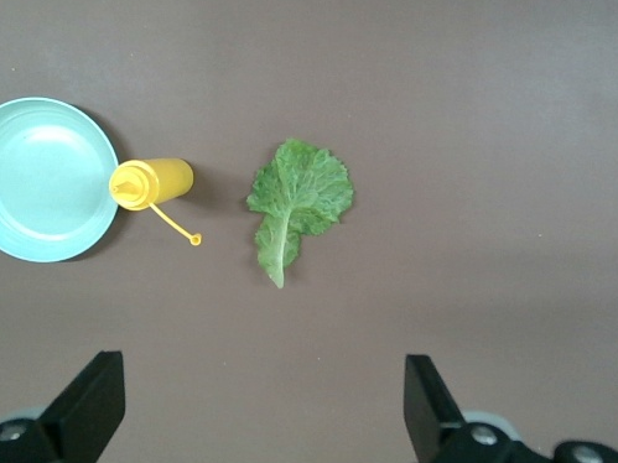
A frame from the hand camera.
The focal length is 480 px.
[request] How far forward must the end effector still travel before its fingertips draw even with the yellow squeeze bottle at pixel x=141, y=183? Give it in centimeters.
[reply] 28.3 centimeters.
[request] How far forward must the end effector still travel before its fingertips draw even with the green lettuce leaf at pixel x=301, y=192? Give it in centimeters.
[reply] 41.2 centimeters.
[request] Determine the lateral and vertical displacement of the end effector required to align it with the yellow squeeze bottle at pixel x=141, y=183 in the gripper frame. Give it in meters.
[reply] Left: 0.132 meters and up: 0.034 meters.
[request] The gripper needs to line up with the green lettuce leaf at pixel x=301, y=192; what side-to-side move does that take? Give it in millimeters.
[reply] Right: 16 millimeters.
